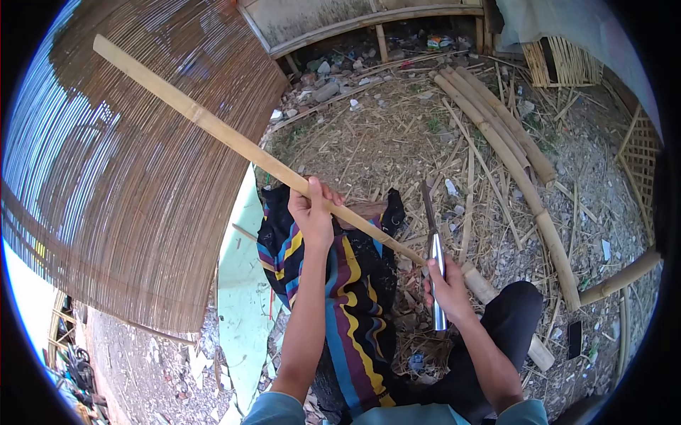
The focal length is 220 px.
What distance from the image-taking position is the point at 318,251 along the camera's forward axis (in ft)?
1.10

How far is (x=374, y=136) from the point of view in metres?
1.22

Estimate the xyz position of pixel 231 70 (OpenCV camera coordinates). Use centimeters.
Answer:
(-67.9, -87.0, 110.2)

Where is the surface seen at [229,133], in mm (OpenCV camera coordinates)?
(-136, -89, 243)

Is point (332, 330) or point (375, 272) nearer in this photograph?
point (332, 330)

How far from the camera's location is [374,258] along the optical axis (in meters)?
0.82

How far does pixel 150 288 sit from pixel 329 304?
1.04 meters

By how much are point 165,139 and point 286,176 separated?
0.98m

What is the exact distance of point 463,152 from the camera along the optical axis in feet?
3.24

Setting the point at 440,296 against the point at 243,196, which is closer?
the point at 440,296

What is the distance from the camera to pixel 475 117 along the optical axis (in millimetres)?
977

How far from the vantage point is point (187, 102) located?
0.20 metres

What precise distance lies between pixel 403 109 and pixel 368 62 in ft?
3.14

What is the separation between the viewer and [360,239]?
0.93 meters

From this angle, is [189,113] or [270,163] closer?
[189,113]

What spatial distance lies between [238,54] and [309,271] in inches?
59.22

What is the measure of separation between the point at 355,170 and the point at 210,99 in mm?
964

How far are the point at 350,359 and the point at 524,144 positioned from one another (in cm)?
122.0

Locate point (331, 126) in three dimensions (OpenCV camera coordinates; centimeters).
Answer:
(-3.0, -52.6, 141.6)

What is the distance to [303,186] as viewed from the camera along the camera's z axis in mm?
331

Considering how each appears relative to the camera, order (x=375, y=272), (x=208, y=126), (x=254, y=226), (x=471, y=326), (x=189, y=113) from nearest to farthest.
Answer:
(x=189, y=113)
(x=208, y=126)
(x=471, y=326)
(x=375, y=272)
(x=254, y=226)

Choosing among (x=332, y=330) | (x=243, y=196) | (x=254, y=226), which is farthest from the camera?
(x=243, y=196)

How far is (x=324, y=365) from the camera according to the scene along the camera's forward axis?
0.34 meters
